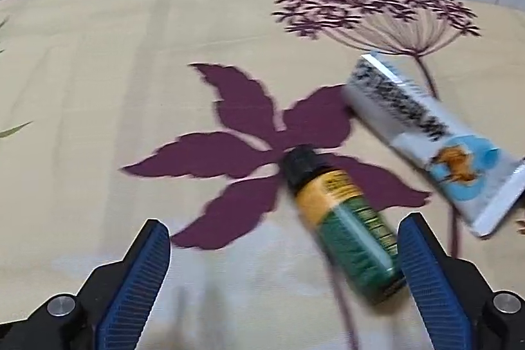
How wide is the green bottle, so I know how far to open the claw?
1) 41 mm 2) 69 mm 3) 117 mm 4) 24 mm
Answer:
4)
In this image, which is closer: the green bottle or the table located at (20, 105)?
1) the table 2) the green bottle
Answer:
2)
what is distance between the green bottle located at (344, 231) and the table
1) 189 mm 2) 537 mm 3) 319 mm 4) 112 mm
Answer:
1)
